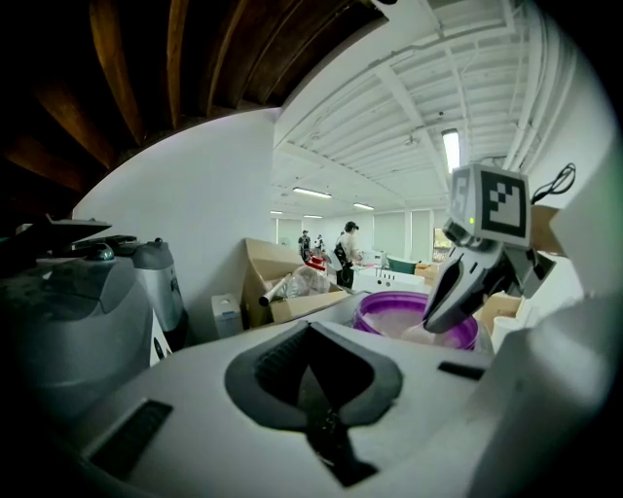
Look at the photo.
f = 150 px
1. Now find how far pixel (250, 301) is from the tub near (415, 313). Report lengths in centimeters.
85.6 cm.
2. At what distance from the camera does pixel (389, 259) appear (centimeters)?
516.2 cm.
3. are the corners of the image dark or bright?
the corners are dark, with black around the edges of the round view.
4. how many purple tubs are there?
there's one purple tub.
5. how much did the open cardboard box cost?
can't tell from the photo
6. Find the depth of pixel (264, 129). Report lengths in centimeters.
118.6 cm.
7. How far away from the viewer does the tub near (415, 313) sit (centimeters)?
21.7 cm.
